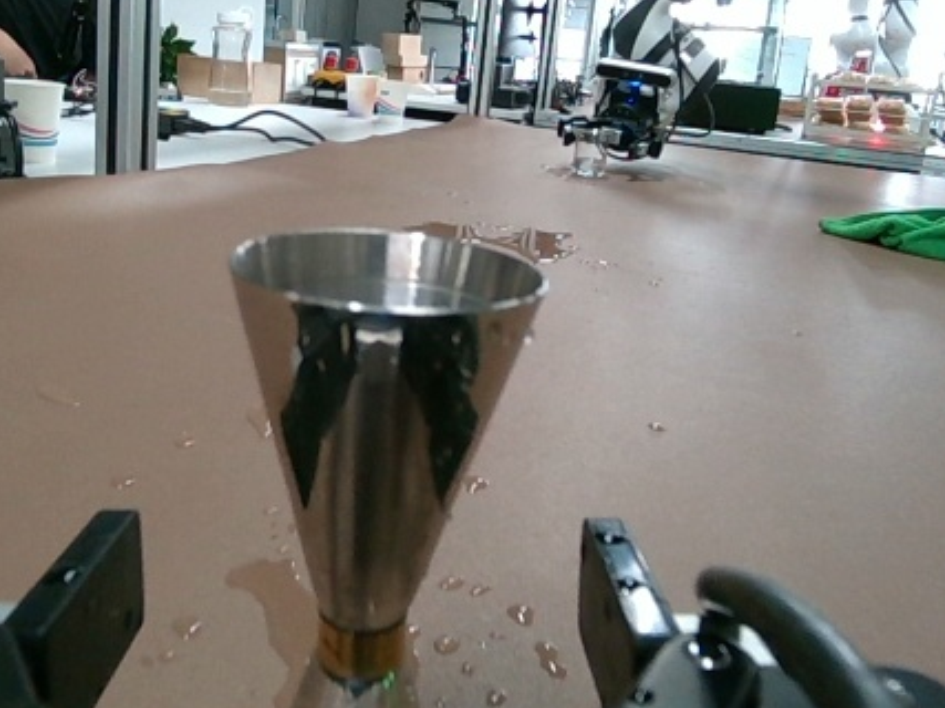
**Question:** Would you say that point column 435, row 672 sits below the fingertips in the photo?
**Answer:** yes

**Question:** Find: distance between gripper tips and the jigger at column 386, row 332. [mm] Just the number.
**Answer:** 77

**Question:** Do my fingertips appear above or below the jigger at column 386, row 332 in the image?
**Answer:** below

